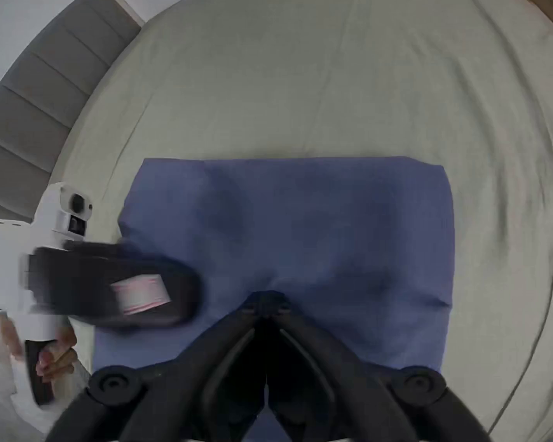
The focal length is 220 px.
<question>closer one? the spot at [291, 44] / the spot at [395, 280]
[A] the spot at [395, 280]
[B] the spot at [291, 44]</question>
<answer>[A]</answer>
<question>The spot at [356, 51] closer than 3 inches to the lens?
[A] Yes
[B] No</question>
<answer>[B]</answer>
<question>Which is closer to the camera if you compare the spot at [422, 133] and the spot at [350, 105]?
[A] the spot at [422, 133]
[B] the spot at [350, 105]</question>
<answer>[A]</answer>
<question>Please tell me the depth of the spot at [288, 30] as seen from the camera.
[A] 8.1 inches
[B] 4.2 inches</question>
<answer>[A]</answer>
